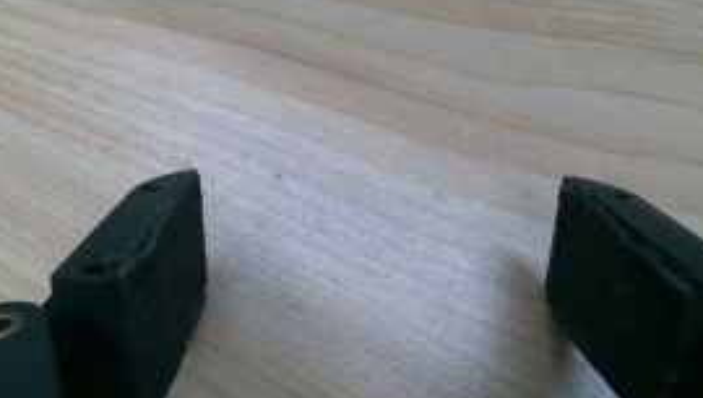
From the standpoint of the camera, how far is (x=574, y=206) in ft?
0.29

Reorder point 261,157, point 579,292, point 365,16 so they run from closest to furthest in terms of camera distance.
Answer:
point 579,292
point 261,157
point 365,16

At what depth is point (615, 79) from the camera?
13.5 centimetres

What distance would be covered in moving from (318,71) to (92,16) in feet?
0.19

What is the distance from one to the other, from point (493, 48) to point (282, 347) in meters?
0.09

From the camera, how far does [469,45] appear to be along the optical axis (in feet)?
0.45

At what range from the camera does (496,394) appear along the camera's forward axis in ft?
0.32

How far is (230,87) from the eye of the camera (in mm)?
127

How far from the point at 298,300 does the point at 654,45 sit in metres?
0.11

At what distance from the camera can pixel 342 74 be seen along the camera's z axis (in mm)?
131

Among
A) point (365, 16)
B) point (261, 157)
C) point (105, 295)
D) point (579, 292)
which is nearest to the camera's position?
point (105, 295)

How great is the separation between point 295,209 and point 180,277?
0.121ft

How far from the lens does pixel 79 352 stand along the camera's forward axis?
63mm

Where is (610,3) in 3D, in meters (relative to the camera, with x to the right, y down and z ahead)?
(0.066, -0.050, 0.147)

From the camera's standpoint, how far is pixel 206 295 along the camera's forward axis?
0.340 feet

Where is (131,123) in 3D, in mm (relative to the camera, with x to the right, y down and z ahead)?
(-48, -16, 121)

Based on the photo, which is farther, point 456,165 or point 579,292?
point 456,165

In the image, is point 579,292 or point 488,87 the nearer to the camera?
point 579,292

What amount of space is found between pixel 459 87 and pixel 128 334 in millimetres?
93

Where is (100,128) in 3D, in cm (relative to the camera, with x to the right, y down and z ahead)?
(-5.4, -1.5, 12.0)

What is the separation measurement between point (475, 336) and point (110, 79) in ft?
0.32

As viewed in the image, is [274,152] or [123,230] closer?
[123,230]

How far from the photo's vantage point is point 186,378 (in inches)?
3.80
